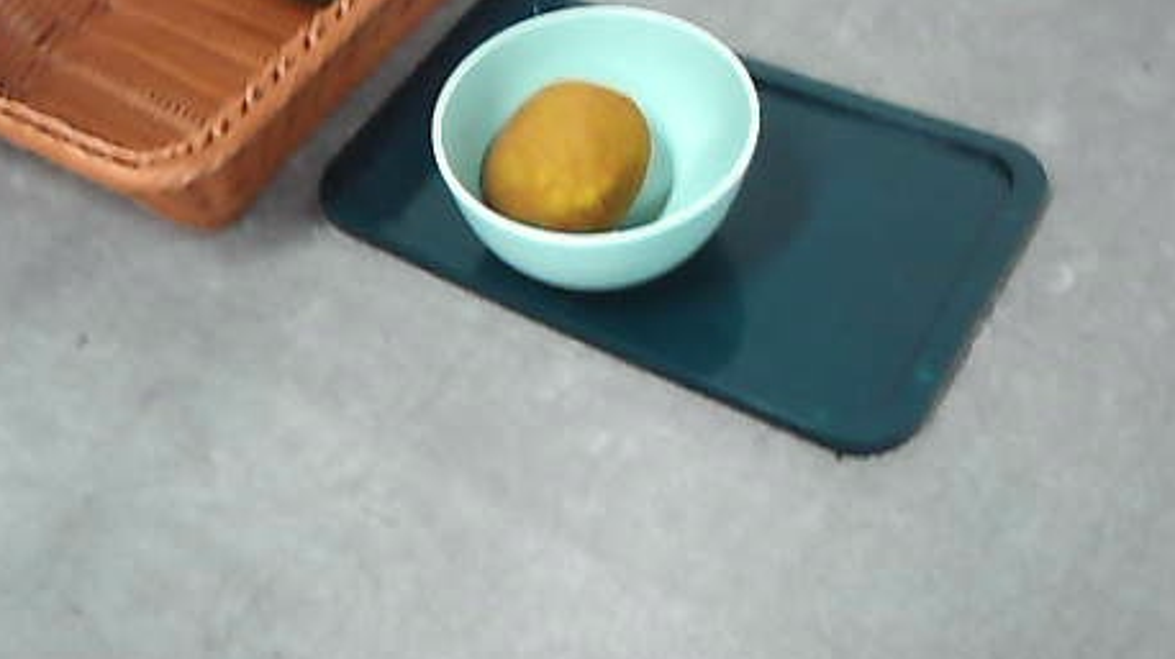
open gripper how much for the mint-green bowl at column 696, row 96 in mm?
116mm
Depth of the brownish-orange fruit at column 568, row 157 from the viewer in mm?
432mm
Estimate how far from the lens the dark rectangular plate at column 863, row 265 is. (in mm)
450mm
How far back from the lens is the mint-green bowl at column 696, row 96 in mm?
453mm
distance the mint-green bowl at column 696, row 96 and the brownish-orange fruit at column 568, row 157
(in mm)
63mm
